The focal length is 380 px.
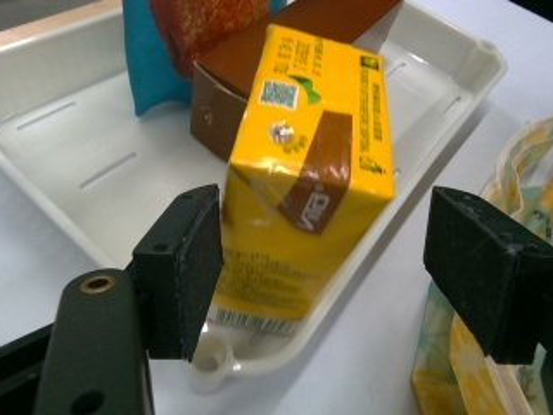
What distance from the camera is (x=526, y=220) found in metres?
0.19

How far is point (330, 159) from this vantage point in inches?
3.60

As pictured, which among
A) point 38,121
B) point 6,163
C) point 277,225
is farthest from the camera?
point 38,121

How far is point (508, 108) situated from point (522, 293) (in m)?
0.31

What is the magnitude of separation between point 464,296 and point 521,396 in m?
0.06

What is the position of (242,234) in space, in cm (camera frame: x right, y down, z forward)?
(-0.8, 0.6, 9.0)

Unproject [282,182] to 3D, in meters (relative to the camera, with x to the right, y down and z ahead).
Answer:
(0.002, -0.006, 0.089)

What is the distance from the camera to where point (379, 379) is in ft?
0.56

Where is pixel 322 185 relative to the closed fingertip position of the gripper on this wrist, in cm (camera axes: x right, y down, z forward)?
(-0.2, -0.7, -2.3)

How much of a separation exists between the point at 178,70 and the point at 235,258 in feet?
0.52

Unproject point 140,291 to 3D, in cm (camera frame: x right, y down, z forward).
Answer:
(-2.6, 1.6, 7.2)

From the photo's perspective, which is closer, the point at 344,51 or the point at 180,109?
the point at 344,51

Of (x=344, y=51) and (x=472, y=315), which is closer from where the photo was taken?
(x=472, y=315)

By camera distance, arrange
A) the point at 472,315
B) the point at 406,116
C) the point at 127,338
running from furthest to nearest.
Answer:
the point at 406,116
the point at 472,315
the point at 127,338

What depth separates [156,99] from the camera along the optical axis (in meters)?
0.23

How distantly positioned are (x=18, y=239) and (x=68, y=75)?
0.343ft

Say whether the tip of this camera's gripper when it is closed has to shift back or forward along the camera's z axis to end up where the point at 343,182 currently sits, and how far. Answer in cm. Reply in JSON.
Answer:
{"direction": "back", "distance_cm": 2.3}

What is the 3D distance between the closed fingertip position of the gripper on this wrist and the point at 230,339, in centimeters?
8.2

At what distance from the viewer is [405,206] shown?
0.767 feet

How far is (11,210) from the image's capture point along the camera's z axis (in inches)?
7.37

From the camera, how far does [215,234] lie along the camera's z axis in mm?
91

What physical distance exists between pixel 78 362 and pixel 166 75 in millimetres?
204

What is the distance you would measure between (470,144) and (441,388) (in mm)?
190

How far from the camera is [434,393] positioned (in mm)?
163

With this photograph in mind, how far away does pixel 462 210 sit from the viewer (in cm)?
8.5

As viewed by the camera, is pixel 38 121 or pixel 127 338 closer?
pixel 127 338

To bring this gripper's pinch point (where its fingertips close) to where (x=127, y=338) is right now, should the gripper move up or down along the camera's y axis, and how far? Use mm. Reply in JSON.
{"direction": "down", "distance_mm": 17}
